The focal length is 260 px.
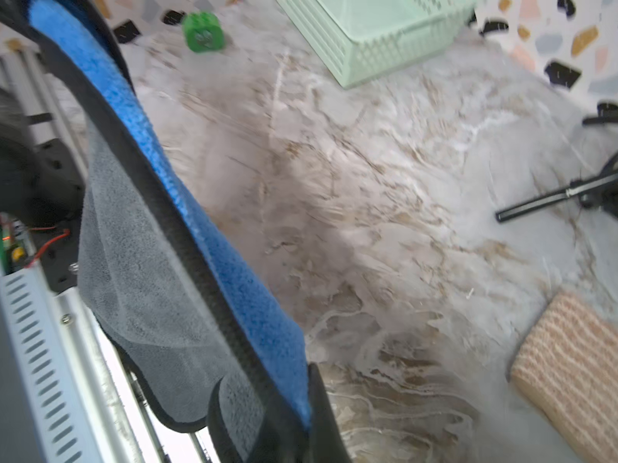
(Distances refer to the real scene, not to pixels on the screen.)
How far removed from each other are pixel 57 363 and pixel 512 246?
1.763ft

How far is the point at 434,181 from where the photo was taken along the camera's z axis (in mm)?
377

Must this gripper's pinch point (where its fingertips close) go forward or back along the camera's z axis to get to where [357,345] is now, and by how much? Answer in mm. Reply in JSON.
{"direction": "forward", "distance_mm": 191}

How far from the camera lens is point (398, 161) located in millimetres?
385

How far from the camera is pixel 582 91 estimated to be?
47.1 centimetres

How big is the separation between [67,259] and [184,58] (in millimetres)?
341

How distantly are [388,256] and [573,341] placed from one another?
0.208 m

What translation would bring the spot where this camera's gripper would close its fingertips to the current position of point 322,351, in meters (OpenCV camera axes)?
(0.017, 0.070, 0.186)

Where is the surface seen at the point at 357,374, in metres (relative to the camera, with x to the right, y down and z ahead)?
(0.050, 0.141, 0.276)

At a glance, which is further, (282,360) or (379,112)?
(379,112)

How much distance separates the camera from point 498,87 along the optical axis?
462mm

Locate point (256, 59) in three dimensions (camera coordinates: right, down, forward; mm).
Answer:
(-91, -276, 441)

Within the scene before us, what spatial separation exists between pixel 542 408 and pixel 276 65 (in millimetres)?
544

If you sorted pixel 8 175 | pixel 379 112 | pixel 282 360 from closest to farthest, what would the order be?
pixel 282 360
pixel 8 175
pixel 379 112

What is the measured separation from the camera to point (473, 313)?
31.2cm

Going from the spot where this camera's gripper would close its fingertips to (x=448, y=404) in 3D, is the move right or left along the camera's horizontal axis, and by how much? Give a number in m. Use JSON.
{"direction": "right", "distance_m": 0.146}

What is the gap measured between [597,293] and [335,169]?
0.356 m

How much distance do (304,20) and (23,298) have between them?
1.763ft

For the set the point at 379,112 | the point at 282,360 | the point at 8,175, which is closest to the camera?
the point at 282,360

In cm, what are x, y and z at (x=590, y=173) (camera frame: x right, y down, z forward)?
(42.3, -8.2, 40.6)

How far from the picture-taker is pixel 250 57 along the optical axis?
442 mm

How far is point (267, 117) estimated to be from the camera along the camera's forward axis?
39.5 centimetres

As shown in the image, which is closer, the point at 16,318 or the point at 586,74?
the point at 16,318

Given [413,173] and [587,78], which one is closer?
[413,173]

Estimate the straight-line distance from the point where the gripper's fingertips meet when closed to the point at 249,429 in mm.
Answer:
31

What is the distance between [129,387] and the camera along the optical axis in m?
0.252

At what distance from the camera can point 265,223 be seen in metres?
0.331
